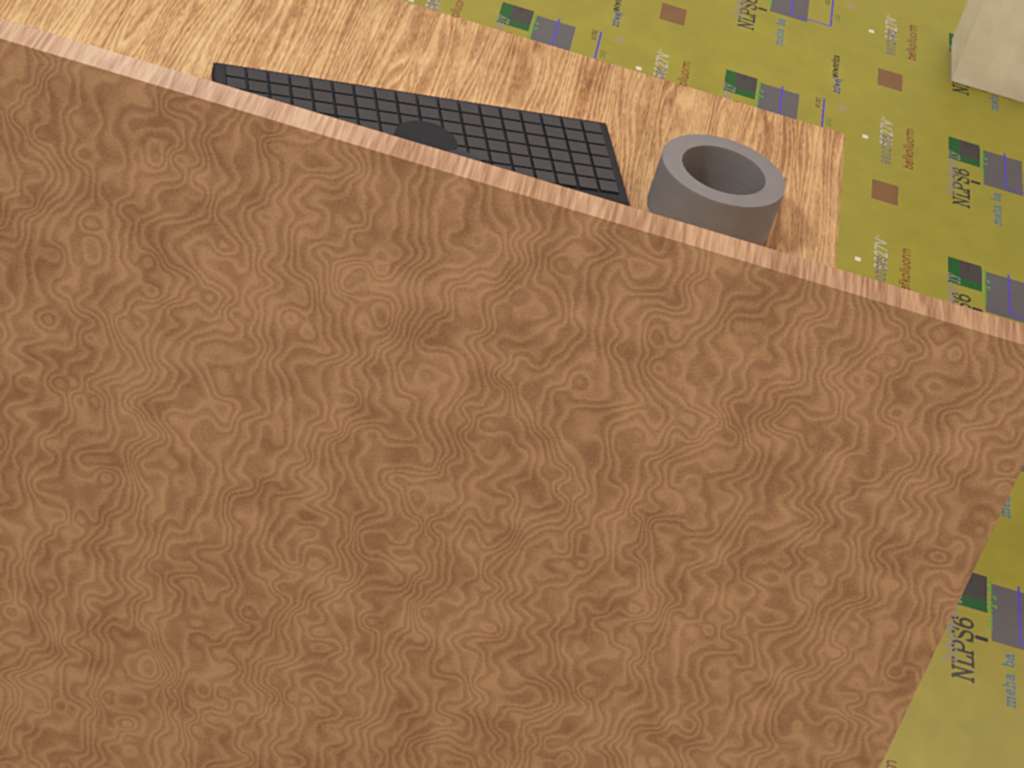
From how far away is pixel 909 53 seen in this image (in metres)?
4.255

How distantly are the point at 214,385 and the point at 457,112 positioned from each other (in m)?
0.865

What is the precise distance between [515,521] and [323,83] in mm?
867

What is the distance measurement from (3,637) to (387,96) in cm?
82.1

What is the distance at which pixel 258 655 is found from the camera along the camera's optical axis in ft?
5.072

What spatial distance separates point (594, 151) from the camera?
7.440ft

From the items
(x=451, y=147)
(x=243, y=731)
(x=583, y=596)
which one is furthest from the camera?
(x=451, y=147)

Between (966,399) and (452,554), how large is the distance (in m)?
0.310

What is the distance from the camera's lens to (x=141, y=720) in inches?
62.58

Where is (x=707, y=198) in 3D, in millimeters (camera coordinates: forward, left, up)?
(2191, -166, 158)

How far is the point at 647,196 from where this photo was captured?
2259 mm

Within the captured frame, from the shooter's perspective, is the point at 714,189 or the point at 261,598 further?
the point at 714,189

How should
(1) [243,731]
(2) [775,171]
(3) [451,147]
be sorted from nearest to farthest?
(1) [243,731]
(3) [451,147]
(2) [775,171]

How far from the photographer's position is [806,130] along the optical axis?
2.434 m

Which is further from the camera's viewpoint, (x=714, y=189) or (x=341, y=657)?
(x=714, y=189)

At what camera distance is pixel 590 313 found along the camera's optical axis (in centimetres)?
137.6

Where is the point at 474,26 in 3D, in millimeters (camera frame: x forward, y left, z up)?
(2431, 35, 337)

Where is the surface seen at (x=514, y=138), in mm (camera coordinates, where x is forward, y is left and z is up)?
(2250, -2, 214)

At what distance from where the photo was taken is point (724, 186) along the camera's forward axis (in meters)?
2.288

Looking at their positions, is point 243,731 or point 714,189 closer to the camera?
point 243,731

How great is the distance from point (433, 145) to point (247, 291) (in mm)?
727

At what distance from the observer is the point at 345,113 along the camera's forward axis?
2.212 m

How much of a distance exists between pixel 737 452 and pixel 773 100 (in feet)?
8.691
